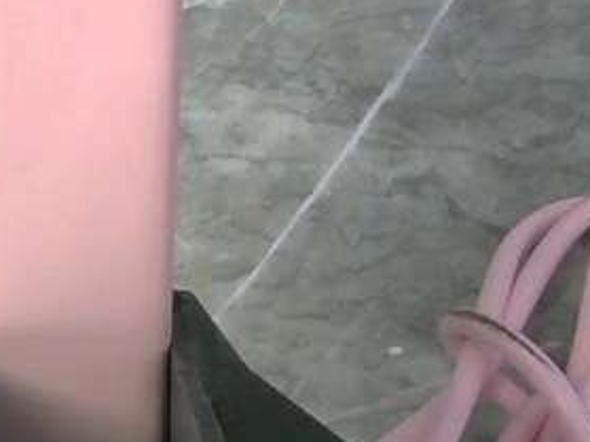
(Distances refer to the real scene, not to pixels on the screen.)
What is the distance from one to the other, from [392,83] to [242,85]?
4.8cm

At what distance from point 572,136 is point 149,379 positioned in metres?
0.217

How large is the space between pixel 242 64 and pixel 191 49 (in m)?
0.018

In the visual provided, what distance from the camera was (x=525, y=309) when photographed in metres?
0.278

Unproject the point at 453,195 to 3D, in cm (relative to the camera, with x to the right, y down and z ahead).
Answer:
(4.7, -0.8, 30.1)

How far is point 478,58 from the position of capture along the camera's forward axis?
30.4cm

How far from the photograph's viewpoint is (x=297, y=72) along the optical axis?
0.307m

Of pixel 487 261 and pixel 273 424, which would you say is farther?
pixel 487 261

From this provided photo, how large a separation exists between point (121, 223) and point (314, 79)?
0.206 m

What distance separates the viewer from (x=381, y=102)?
30.5 centimetres

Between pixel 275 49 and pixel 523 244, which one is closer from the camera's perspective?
pixel 523 244

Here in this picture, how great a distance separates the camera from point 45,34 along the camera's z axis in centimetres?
10.0

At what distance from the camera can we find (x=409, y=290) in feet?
0.978

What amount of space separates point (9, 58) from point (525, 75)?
9.02 inches

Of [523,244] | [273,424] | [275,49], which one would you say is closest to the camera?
[273,424]

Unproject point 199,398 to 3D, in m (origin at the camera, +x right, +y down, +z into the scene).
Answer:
(-0.010, 0.018, 0.096)

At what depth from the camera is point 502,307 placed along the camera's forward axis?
0.278 metres

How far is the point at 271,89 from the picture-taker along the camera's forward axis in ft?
1.007

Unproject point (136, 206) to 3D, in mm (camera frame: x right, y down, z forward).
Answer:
(-19, -2, 108)

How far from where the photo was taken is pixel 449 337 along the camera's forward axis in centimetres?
28.3

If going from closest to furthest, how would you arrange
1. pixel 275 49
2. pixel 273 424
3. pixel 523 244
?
1. pixel 273 424
2. pixel 523 244
3. pixel 275 49

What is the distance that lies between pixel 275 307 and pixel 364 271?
0.030 metres
